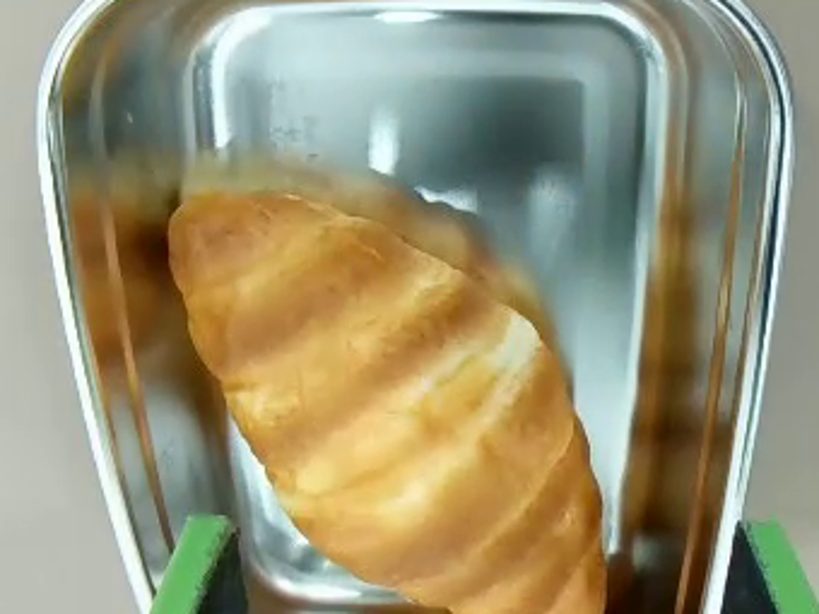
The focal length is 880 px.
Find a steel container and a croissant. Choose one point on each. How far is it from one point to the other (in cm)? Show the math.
Steel container: at (767, 143), depth ≈ 13.5 cm
Croissant: at (393, 410), depth ≈ 17.4 cm
Gap across the image ≈ 8.1 cm
Depth gap = 17.4 - 13.5 = 3.9 cm
Distance = √(gap across the image² + depth gap²) = √(8.1² + 3.9²) = 9.0 cm
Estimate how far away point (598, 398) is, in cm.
21.2
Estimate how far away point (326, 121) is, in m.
0.19
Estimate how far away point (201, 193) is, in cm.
18.4
